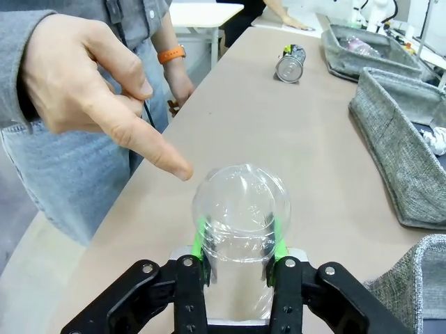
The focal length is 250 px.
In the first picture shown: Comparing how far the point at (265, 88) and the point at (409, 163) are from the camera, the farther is the point at (265, 88).
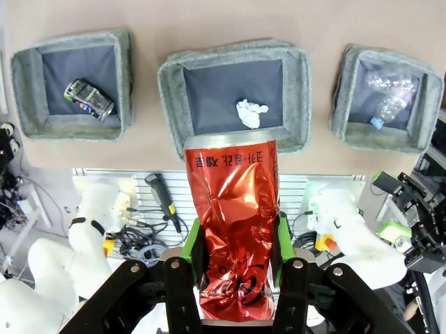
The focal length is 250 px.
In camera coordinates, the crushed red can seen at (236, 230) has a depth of 13.5cm.
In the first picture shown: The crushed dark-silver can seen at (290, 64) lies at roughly 51.7cm from the camera.
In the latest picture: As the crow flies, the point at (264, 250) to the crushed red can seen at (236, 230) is 2.0cm.
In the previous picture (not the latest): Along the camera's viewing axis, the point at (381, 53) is 63.6cm out.
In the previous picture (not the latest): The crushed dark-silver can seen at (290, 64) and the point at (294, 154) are 27.4cm apart.
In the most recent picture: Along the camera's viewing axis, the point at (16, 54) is 38.4cm out.
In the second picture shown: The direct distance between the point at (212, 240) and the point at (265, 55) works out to 45.1cm.
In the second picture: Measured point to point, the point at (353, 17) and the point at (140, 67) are 49.0cm apart.
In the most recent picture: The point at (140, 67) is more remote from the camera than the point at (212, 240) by 33.8cm.
